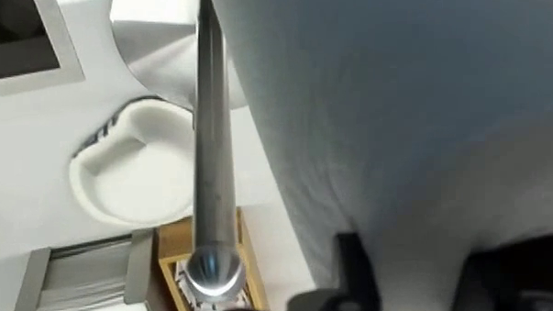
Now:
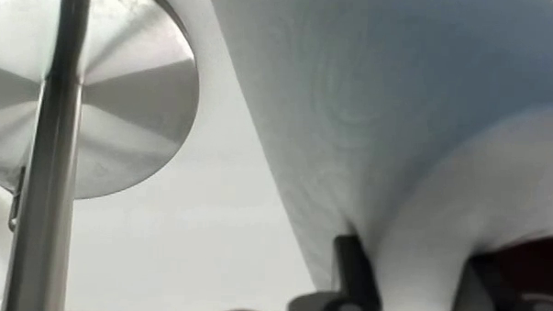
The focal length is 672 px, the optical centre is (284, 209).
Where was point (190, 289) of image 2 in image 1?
hidden
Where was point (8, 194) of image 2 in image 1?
[189, 114]
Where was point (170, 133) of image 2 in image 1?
hidden
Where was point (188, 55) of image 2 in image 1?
out of view
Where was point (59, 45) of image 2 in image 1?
out of view
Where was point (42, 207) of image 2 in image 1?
[209, 88]
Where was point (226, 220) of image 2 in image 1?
hidden
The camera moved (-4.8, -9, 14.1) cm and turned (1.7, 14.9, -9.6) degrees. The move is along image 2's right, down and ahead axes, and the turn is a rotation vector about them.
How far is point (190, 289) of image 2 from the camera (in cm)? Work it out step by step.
Match in image 1: hidden, so can't triangulate
Depth by eye ≈ 56.6 cm
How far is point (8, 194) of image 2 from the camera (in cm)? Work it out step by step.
Match in image 1: (189, 114)
Lens distortion: small
Without the rotation = (189, 114) rotated by (-1.7, -14.9, 9.6) degrees = (19, 97)
Disparity in y = 97 - 194 = -97 px
Pixels from centre = 97 - 209 = -112 px
Depth = (focal length · move down - pixels from centre · move ahead) / disparity = (672 · (-9) - (-112) · 14.1) / (-97) = (-6048 - (-1579.2)) / (-97) = -4468.8 / (-97) = 46.1 cm
